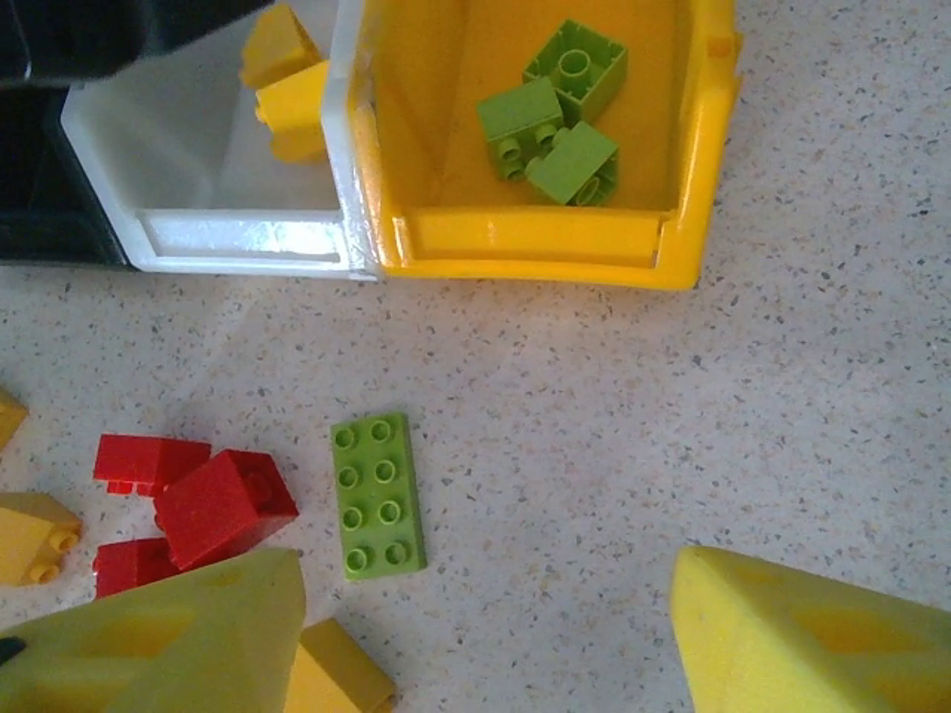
**What's the minimum gripper opening that fits around the flat green plate?**
Roughly 3.3 cm.

**Along whichever side is longest, how long is the flat green plate?**
Roughly 6.3 cm.

